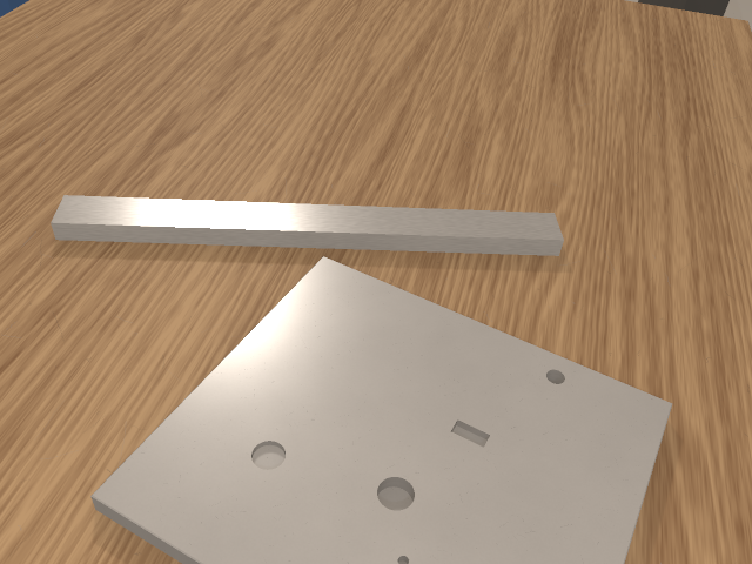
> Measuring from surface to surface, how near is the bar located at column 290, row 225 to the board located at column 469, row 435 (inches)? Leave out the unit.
0.7
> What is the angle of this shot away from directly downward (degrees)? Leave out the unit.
48
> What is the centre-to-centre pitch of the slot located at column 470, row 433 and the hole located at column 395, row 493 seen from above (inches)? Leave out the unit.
1.8
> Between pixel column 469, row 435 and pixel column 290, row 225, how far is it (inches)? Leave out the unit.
6.3
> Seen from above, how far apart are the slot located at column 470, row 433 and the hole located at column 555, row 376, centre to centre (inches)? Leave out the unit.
2.2
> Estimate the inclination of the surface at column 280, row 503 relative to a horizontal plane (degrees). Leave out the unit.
0
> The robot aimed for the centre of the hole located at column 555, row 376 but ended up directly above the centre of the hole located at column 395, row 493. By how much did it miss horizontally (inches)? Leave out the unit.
3.9
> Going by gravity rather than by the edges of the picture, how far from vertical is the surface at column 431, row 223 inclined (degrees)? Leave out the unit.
90
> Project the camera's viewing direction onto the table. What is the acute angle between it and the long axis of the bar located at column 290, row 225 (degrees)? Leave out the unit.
85
